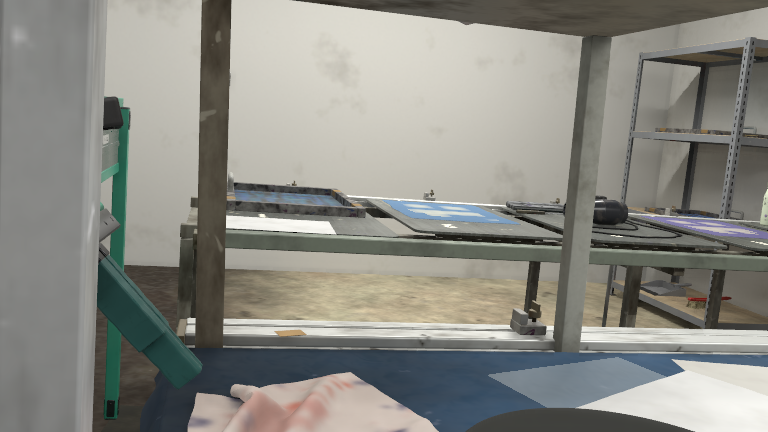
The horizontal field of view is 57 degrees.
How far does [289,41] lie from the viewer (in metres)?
4.427

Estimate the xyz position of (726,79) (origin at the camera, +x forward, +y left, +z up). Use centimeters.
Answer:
(449.8, -217.1, 86.5)

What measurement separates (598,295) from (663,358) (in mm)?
3930

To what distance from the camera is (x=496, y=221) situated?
227.0 cm

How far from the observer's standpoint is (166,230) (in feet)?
14.526

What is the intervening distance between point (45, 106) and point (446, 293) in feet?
13.791

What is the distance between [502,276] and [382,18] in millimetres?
1933

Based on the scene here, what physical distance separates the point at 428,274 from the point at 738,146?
2072mm

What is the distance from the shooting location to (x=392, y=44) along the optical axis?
179.94 inches

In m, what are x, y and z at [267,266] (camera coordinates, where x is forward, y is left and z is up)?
(4.598, 0.755, -0.327)

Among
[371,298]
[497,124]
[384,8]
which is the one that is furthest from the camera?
[497,124]

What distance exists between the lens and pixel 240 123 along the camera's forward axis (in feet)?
14.544

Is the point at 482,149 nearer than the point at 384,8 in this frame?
No

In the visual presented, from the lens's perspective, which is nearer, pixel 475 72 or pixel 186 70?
pixel 186 70

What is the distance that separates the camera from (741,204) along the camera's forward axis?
4.307 metres

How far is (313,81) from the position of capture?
14.745ft

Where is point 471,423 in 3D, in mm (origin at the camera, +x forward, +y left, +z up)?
(676, -83, -198)

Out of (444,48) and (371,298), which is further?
(444,48)

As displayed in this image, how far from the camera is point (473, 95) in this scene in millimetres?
4737

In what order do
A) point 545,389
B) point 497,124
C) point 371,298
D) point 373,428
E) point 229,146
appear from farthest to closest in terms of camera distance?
point 497,124
point 229,146
point 371,298
point 545,389
point 373,428

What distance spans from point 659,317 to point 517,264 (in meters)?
1.059

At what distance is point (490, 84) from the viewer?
4.752 metres

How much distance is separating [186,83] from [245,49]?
0.416m
